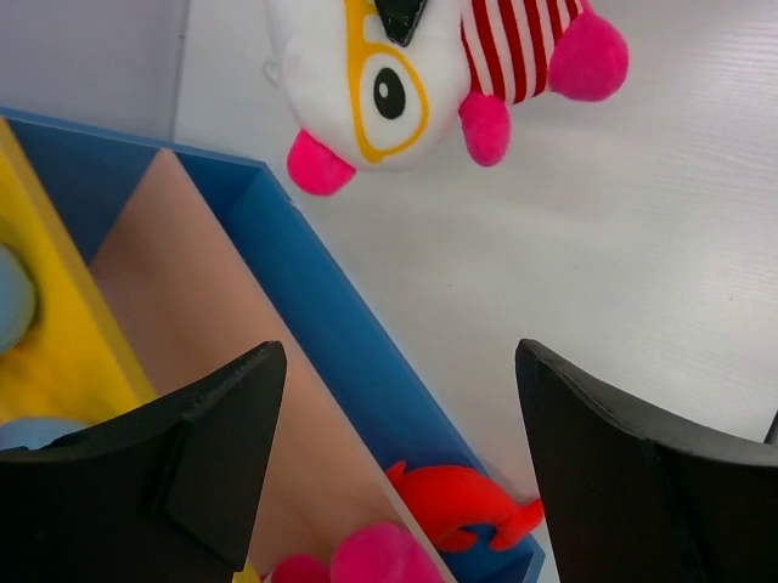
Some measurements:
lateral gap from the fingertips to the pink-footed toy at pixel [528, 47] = 67 millimeters right
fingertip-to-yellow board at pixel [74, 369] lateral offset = 196 millimeters left
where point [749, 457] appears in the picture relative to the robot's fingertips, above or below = below
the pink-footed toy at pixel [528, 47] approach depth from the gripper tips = 177 millimeters
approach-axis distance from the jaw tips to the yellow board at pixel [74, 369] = 64 millimeters
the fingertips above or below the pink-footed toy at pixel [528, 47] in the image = below
